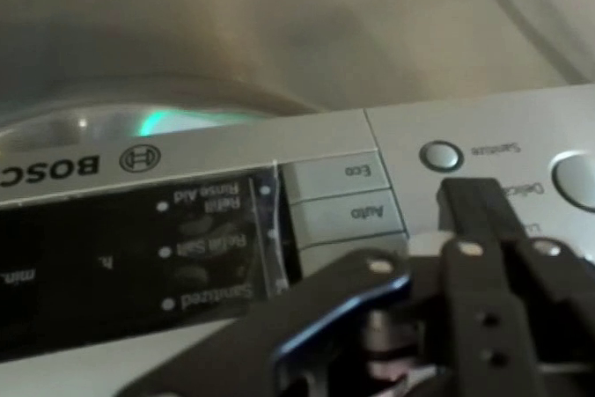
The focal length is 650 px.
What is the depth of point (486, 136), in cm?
19.7
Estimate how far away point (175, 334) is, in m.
0.15
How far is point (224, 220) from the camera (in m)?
0.17
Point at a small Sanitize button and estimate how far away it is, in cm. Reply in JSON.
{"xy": [440, 156], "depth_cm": 19.1}
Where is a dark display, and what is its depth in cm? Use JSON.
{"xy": [38, 281], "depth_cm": 16.2}
